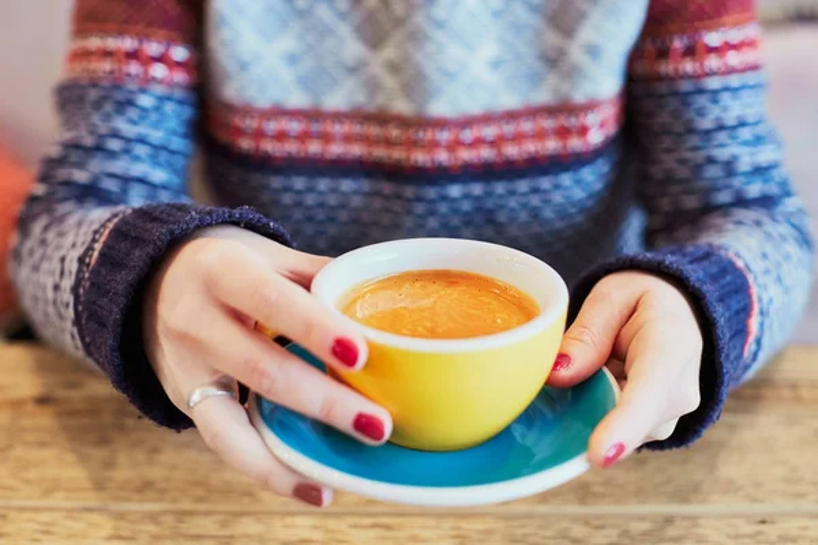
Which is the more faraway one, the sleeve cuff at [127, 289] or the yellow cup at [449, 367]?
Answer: the sleeve cuff
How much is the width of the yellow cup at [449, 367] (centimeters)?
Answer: about 9.5 centimeters
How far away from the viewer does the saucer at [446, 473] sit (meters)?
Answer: about 0.462 meters
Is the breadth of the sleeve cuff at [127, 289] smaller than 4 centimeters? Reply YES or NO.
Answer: NO
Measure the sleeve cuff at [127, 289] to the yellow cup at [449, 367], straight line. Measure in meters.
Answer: about 0.165 meters
